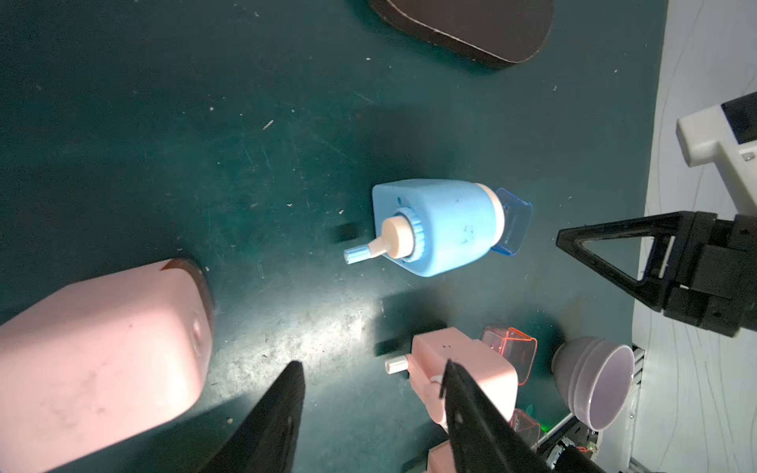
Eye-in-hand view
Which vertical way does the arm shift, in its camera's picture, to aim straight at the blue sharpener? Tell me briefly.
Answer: Needs to go up.
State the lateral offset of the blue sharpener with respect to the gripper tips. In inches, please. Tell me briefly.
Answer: Something like 1.7 inches to the right.
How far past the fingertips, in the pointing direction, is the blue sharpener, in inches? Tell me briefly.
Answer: 3.1 inches in the pointing direction.
